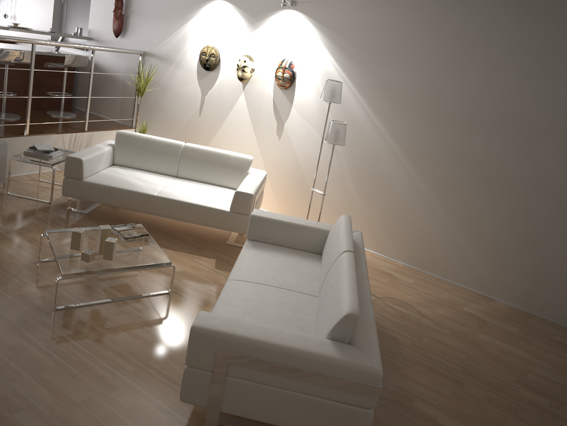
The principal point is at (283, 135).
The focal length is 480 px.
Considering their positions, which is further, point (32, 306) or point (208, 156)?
point (208, 156)

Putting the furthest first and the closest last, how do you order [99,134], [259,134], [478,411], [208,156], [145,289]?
1. [99,134]
2. [259,134]
3. [208,156]
4. [145,289]
5. [478,411]

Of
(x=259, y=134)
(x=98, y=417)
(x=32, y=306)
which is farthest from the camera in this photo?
(x=259, y=134)

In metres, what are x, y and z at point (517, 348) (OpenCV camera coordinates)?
(1.76, 1.60, 3.66)

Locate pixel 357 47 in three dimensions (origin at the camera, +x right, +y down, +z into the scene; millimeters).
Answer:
(752, -892, 4930)

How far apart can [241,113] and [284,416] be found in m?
3.85

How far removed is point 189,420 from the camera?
2.42 metres

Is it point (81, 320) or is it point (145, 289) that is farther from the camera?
point (145, 289)

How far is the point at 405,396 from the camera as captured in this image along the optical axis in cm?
289

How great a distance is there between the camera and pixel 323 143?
5.20 m

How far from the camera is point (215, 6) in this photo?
5.81 metres

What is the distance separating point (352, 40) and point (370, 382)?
3492 mm

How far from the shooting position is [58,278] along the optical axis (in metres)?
3.07

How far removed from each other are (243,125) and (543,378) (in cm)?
373

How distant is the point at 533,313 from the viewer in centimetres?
426

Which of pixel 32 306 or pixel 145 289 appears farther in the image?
pixel 145 289

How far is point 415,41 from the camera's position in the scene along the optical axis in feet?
15.2

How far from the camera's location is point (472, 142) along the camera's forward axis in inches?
174

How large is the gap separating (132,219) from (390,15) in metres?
3.21

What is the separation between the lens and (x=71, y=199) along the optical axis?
15.4 feet

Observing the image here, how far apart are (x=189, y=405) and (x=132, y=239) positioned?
4.71 feet

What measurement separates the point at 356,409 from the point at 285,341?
43cm

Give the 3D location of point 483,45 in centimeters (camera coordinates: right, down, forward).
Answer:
(179, -80, 432)
